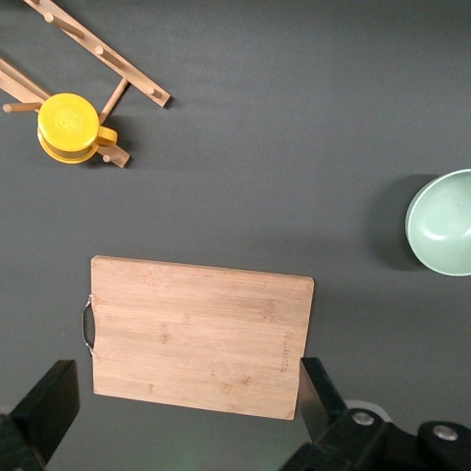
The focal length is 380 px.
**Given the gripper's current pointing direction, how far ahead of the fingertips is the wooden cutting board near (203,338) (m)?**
Close to 0.405 m.

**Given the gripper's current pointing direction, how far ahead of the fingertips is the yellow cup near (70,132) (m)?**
Close to 0.282 m.

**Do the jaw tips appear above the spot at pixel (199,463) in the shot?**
Yes.

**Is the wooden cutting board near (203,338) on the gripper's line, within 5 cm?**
No.

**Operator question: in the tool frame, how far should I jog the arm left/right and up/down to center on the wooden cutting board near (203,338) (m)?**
It's 0.006 m to the left and 0.123 m down in the gripper's frame.

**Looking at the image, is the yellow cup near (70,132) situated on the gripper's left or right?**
Looks like left.

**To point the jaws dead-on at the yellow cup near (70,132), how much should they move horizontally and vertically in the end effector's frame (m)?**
In the tool frame, pointing the fingers straight at the yellow cup near (70,132) calls for a shift of 0.154 m to the left and 0.160 m up.

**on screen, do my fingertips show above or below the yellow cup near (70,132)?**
In the shot, the fingertips are below the yellow cup near (70,132).

